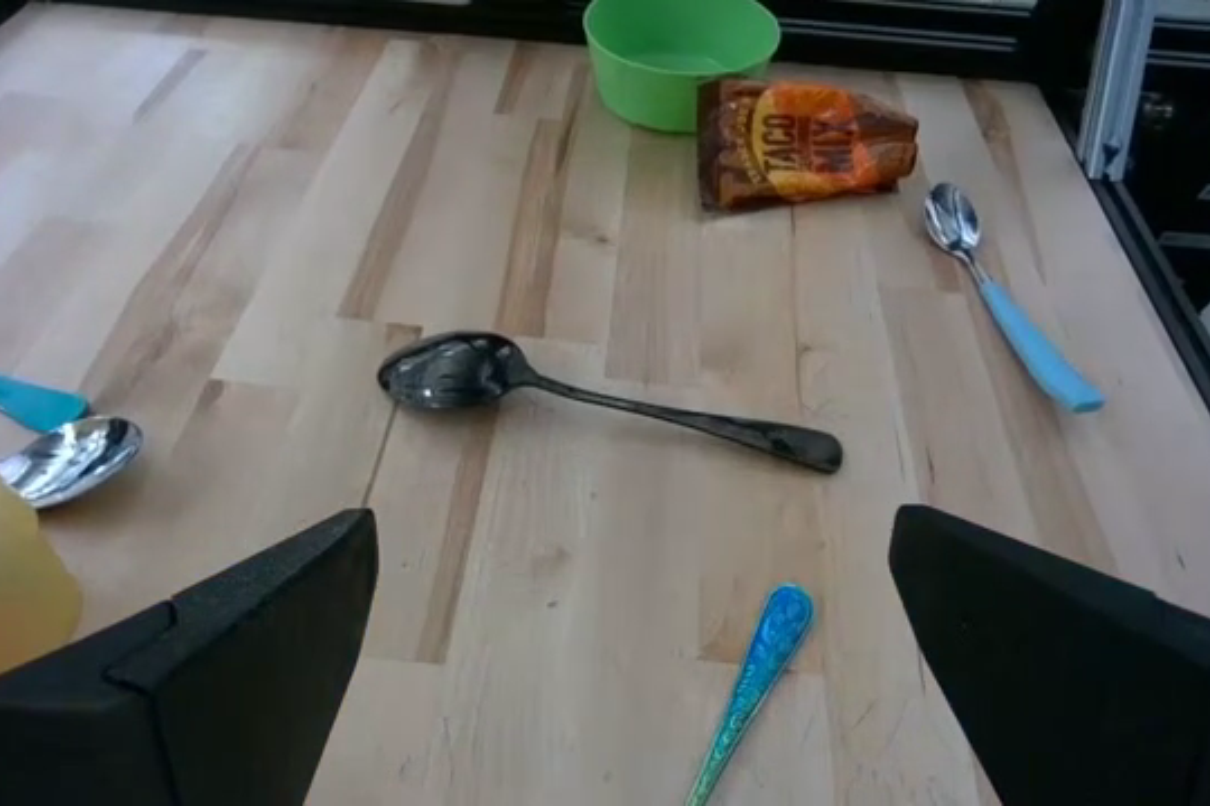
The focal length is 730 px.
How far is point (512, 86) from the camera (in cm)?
47.5
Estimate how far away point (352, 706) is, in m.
0.24
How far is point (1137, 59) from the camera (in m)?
0.43
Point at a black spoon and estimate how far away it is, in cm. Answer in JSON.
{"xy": [455, 370], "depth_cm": 31.5}
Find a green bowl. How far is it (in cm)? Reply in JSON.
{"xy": [664, 43], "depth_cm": 48.1}
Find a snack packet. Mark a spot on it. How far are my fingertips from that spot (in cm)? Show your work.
Where the fingertips would meet: pixel (636, 536), depth ≈ 11.0 cm
Snack packet: pixel (798, 142), depth ≈ 40.2 cm
Forward = object depth − fingertip depth = 40.2 − 11.0 = 29.2 cm
Right of the fingertips ≈ 11.8 cm
Down from the fingertips ≈ -16.8 cm
Distance = √(forward² + right² + down²) = √(29.2² + 11.8² + (-16.8)²) = 35.7 cm
